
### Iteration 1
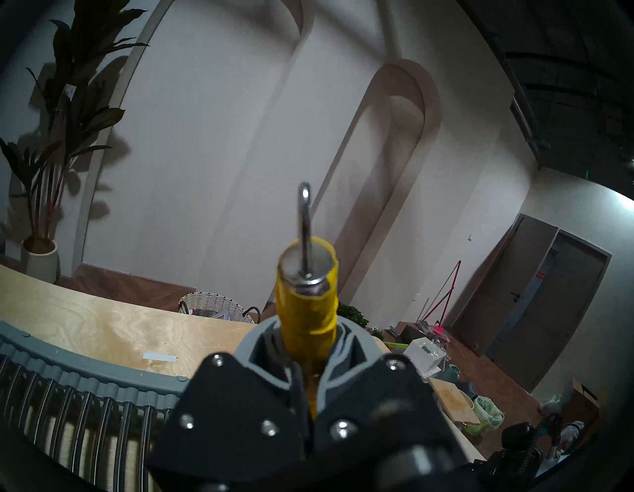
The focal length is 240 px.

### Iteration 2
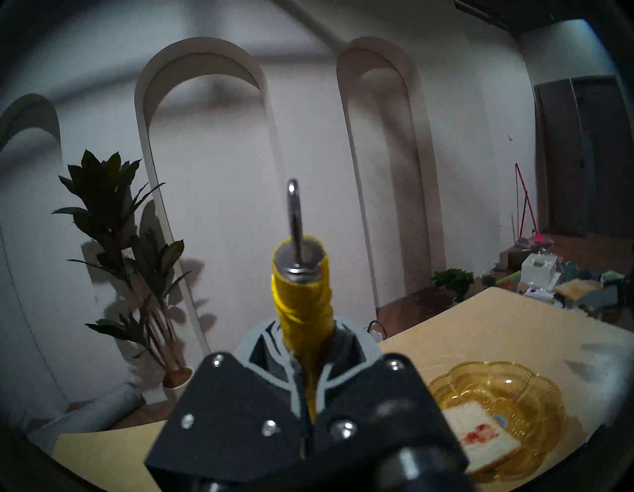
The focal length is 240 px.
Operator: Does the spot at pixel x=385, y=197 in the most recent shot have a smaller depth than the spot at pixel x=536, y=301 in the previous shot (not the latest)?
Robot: yes
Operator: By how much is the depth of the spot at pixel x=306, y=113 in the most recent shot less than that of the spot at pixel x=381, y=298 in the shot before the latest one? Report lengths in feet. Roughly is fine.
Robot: 3 feet
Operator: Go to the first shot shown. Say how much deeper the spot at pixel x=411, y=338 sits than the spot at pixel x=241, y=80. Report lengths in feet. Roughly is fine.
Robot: 3 feet
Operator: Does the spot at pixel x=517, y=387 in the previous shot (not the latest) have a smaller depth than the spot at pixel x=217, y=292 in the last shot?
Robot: no
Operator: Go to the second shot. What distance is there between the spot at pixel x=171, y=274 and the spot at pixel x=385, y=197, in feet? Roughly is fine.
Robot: 6 feet
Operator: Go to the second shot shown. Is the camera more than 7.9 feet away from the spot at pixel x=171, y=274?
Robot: no
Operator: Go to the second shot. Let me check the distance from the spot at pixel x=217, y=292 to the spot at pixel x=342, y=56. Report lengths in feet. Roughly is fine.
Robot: 7 feet
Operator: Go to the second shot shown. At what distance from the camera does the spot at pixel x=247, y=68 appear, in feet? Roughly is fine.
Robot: 5 feet
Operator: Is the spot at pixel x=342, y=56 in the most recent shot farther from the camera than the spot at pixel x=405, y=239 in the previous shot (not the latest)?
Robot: no
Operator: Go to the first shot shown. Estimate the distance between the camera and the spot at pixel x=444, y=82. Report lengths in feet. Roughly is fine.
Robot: 6 feet
